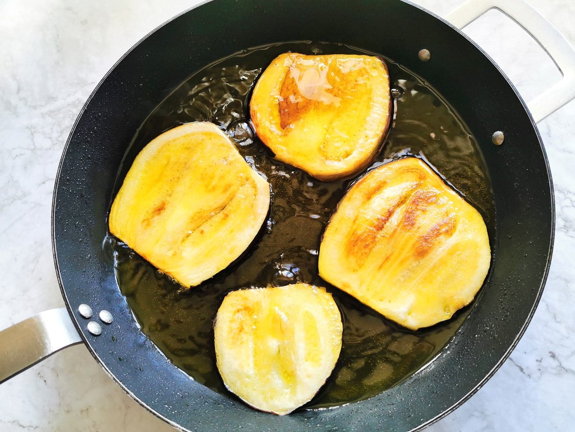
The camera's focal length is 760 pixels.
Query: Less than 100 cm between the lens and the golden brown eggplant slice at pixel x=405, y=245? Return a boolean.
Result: True
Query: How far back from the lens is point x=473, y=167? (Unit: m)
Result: Approximately 0.479 m.
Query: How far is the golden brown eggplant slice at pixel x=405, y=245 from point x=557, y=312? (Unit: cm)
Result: It's about 10.5 cm.
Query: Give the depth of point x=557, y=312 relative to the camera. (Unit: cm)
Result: Maybe 46.9 cm.
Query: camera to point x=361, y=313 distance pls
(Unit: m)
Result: I'd say 0.461 m.
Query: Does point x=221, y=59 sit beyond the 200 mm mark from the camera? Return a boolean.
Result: True
